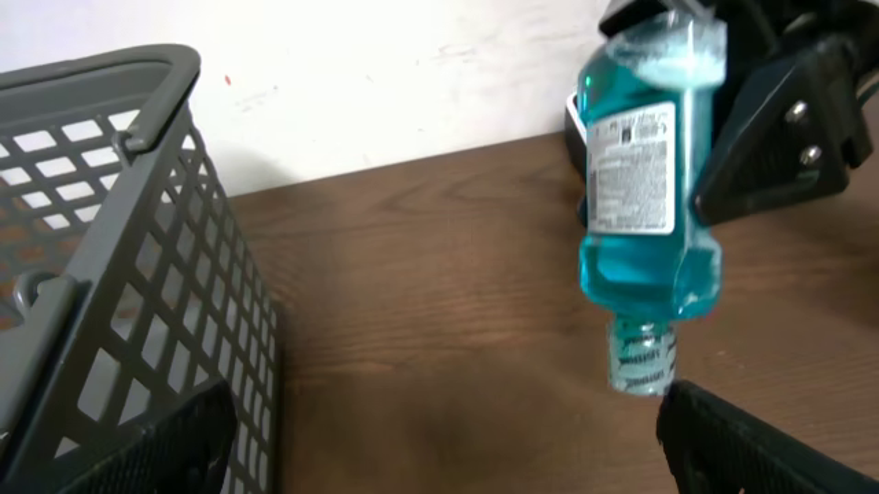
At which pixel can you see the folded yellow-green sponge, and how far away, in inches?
not in this picture

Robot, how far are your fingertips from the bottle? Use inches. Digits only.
6.2

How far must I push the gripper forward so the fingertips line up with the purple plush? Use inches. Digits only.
no purple plush in view

